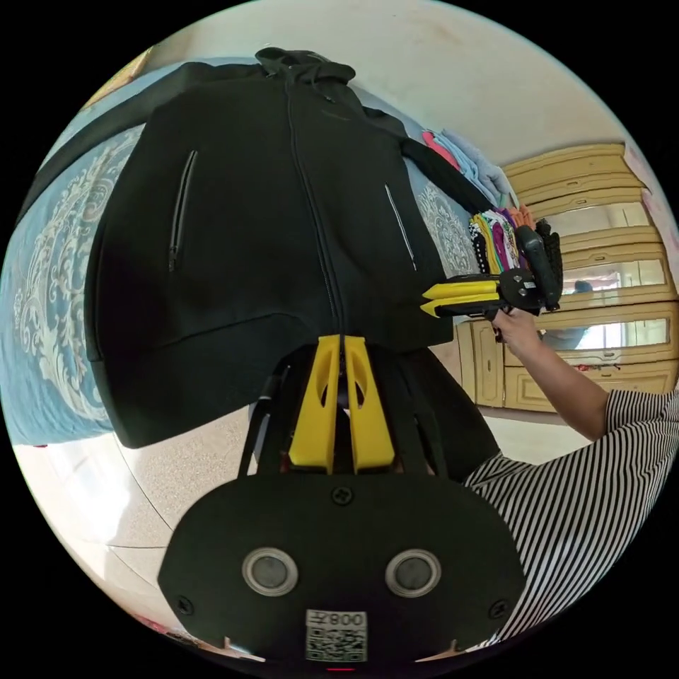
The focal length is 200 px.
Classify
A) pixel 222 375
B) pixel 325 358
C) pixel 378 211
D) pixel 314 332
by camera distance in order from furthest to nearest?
pixel 378 211 > pixel 314 332 > pixel 222 375 > pixel 325 358

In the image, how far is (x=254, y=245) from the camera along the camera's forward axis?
0.509ft

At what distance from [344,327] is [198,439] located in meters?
0.576

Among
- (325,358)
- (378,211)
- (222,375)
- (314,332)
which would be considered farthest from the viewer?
(378,211)

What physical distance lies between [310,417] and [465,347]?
1.523 m

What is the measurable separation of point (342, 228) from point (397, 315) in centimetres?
12.5

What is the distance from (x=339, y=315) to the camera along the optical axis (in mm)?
194

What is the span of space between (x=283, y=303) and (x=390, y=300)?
0.442 ft

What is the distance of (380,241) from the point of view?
0.249 m

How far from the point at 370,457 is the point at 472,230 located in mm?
715

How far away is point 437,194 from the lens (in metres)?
0.397

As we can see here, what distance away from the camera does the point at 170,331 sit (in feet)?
0.380

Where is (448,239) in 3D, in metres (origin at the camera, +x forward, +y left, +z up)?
(0.394, -0.254, 0.259)

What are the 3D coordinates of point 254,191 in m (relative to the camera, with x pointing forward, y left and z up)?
(0.156, 0.091, 0.162)

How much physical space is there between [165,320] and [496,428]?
168.5 cm

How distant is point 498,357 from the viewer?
1.082m

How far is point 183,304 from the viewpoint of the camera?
0.400 feet

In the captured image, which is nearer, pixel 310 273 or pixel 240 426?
pixel 310 273

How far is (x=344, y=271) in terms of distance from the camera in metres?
0.200

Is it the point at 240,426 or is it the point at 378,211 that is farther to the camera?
the point at 240,426

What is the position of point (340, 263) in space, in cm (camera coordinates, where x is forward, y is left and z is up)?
(19.8, 0.2, 8.8)

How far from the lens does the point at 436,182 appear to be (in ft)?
1.294

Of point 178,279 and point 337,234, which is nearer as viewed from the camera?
point 178,279
